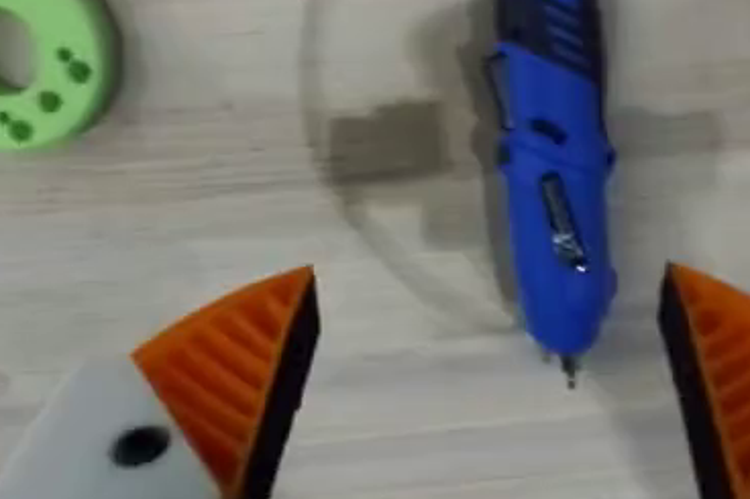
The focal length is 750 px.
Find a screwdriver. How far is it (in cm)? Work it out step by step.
Position in the image: (545, 117)
Endpoints: (497, 154), (611, 143)
Apparent size = √((611 - 497)² + (154 - 143)²) = 115 px
Real size ≈ 5.1 cm
Depth = focal length × real size / apparent size = 750 × 5.1 / 115 = 33.3 cm
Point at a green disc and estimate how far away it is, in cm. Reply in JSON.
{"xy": [3, 43], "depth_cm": 33.5}
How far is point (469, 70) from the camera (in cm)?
35.4
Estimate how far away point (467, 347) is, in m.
0.40
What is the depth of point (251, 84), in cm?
35.0
